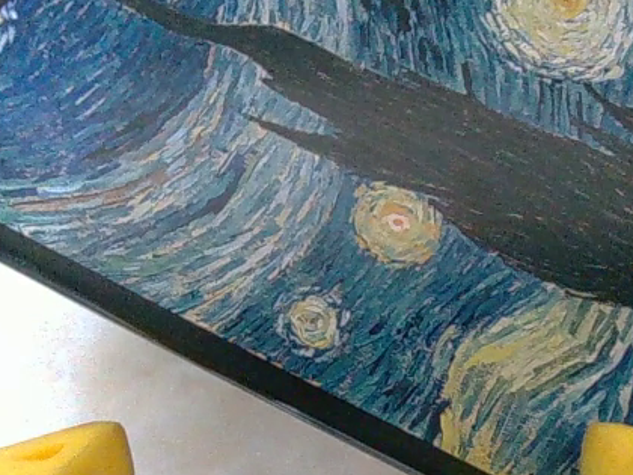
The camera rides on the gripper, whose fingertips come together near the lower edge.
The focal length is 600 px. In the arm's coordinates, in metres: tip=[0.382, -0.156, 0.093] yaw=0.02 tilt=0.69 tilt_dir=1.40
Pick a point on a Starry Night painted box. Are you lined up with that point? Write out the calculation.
Starry Night painted box: at (458, 159)
Where the gripper would land if lowered straight down: (352, 456)
Offset right in the picture ≈ 0.018 m
Offset up in the picture ≈ 0.049 m
Picture right, in the arm's axes = (cos(yaw), sin(yaw)) = (cos(0.02), sin(0.02)) = (1.000, 0.020)
Picture up, in the arm's axes = (-sin(yaw), cos(yaw)) = (-0.020, 1.000)
Move = offset right × picture right + offset up × picture up = 0.018 × (1.000, 0.020) + 0.049 × (-0.020, 1.000) = (0.017, 0.049) m
Target = tip + move = (0.382, -0.156) + (0.017, 0.049) = (0.399, -0.107) m
Distance to move = √(0.017² + 0.049²) = 0.052 m
Lined up (within 0.02 m)? 0.052 ≥ 0.02, so no
